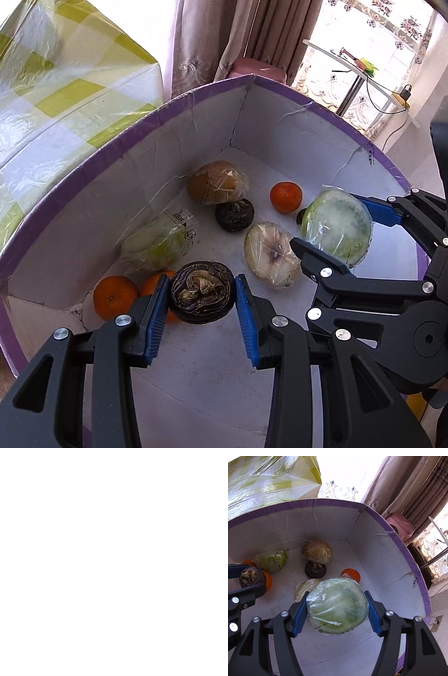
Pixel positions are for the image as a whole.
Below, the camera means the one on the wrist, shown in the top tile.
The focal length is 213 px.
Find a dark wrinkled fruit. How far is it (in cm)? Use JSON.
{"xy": [202, 291], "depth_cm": 10.6}
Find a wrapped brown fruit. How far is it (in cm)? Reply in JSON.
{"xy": [218, 186], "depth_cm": 19.6}
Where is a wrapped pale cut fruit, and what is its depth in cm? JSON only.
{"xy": [271, 254], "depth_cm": 18.3}
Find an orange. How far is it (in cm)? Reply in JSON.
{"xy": [285, 196], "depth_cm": 22.2}
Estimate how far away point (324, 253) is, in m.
0.117
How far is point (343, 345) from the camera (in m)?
0.057
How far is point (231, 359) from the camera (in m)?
0.164
